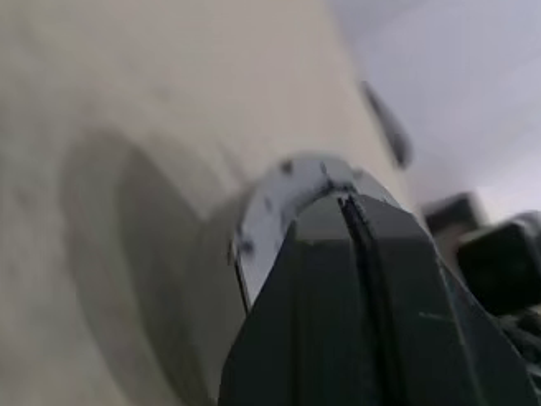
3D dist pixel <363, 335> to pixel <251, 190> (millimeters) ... 128
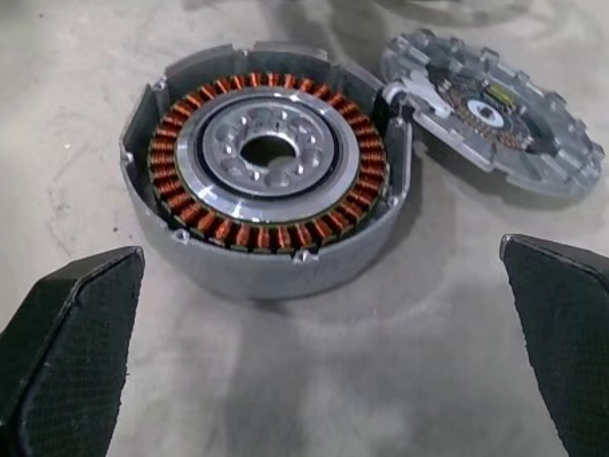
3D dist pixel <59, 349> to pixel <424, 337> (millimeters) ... 117
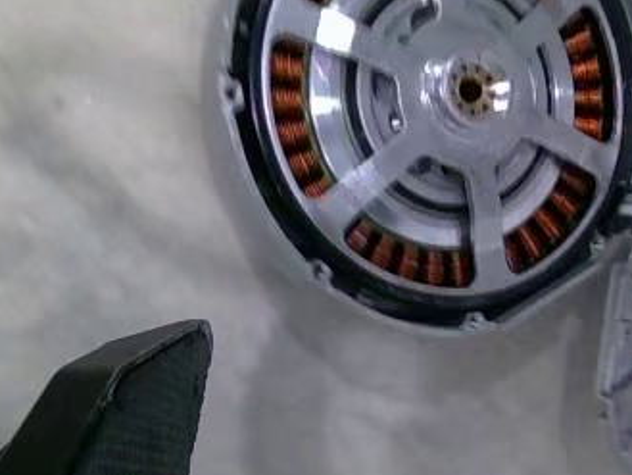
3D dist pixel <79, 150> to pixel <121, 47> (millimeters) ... 21
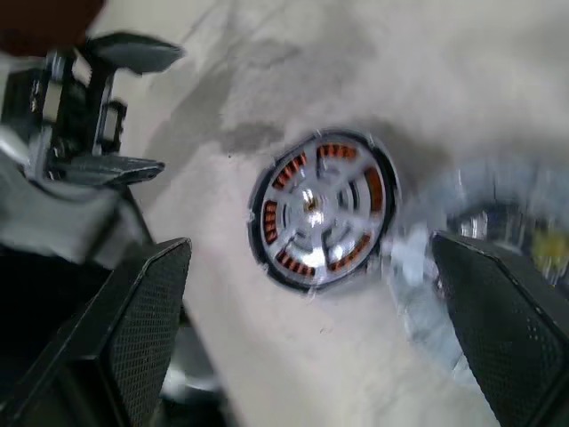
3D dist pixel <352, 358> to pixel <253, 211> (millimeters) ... 103
